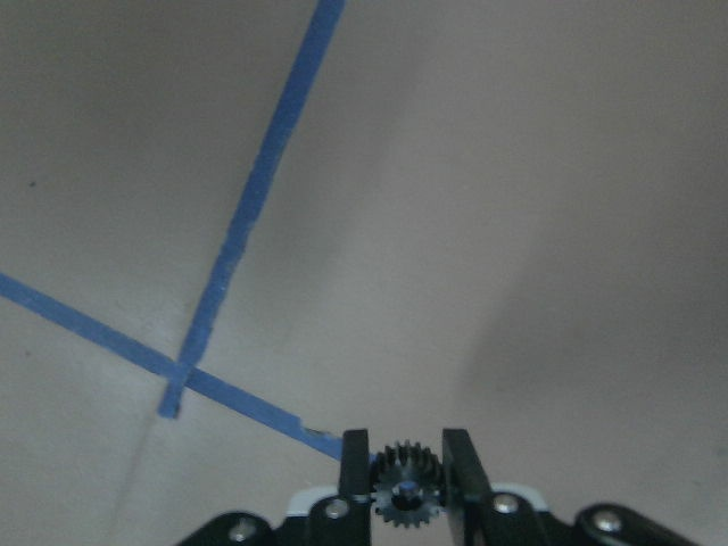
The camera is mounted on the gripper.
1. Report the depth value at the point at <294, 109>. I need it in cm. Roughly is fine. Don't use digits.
Twenty-one centimetres.
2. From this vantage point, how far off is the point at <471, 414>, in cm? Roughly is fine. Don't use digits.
Twenty-two centimetres.
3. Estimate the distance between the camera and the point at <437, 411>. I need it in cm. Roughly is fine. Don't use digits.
Twenty-two centimetres.
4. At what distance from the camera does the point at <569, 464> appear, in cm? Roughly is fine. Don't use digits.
Twenty-two centimetres.
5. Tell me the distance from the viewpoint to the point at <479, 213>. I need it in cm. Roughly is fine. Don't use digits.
Twenty-one centimetres.
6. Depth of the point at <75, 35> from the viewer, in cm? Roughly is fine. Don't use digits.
Twenty-two centimetres.
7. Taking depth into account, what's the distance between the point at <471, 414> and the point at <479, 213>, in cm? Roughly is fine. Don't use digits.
Eight centimetres.
